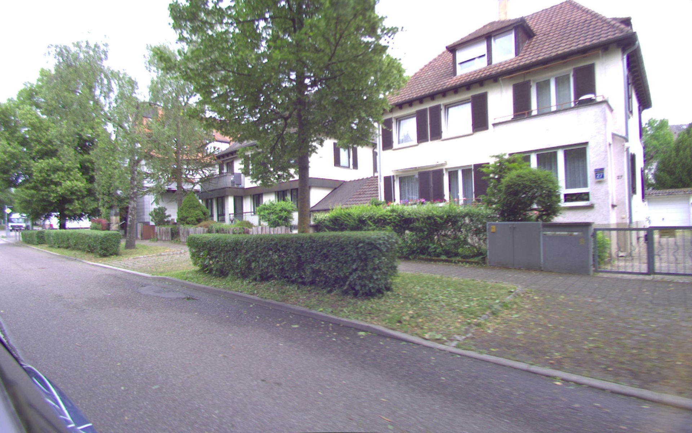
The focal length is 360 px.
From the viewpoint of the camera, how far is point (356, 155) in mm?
24727

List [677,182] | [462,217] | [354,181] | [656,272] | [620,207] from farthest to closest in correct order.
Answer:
[677,182] > [354,181] > [620,207] > [462,217] > [656,272]

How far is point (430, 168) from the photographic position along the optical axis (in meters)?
16.2

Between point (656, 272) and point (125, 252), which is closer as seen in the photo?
point (656, 272)

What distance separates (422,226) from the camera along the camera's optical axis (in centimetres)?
1060

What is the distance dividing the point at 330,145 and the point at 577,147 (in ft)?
46.9

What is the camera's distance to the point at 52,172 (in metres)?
23.5

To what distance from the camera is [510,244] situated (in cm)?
886

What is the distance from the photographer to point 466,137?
49.5 feet

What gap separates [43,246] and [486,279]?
1050 inches

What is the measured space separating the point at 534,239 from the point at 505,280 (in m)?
1.70

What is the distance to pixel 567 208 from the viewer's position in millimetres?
8706

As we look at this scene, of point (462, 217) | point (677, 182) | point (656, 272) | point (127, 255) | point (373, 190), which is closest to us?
point (656, 272)

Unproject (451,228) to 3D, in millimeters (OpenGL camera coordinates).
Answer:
(3242, -379, -10528)

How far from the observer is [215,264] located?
8.79 meters

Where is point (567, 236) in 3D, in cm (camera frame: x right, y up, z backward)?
(506, -45, -804)

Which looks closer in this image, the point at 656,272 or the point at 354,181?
the point at 656,272

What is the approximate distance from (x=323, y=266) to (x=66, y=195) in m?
23.9

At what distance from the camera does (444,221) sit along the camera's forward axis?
1018cm

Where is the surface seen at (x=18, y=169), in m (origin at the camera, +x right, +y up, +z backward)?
(-21.05, 2.93, -23.47)

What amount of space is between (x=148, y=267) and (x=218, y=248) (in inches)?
204

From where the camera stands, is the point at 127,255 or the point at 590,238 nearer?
the point at 590,238

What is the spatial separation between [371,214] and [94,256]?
1207 centimetres
